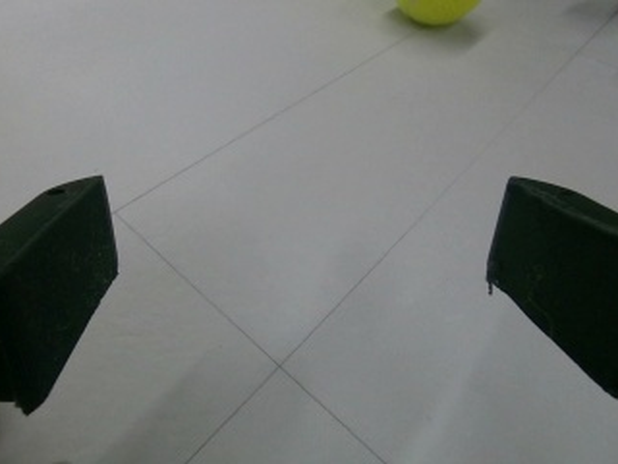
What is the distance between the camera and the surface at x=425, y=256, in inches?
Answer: 6.6
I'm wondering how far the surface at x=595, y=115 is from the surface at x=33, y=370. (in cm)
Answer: 29.6
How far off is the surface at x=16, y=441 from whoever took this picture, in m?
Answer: 0.104
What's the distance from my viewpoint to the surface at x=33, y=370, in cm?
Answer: 6.4
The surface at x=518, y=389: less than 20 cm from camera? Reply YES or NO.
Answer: YES.
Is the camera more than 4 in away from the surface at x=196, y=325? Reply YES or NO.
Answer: YES.
